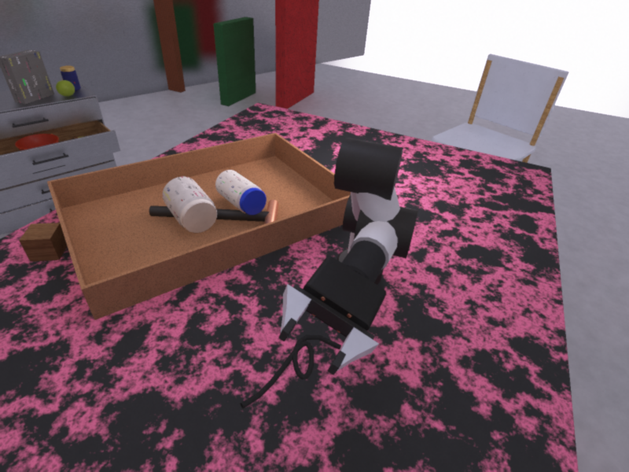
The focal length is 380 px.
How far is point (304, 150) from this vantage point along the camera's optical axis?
1.243m

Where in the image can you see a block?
[44,241]

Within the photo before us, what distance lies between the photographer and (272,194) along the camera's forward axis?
1.012m

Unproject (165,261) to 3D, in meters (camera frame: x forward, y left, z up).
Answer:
(0.681, 0.266, -0.046)

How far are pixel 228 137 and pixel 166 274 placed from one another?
718 mm

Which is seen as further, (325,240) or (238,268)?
(325,240)

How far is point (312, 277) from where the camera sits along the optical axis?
434 mm

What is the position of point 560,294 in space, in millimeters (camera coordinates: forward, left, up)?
(779, -501, -119)

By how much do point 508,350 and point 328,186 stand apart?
562mm

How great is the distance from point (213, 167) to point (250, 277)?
45.4 centimetres

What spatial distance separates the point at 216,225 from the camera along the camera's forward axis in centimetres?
89.1

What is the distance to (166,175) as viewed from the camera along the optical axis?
1.018 m

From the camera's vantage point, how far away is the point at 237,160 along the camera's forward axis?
3.675ft

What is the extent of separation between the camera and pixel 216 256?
74.5cm

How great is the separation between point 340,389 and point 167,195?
1.855ft

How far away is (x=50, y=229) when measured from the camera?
2.505 ft

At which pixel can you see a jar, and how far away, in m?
(240, 192), 0.853 m

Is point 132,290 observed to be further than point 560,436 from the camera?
Yes
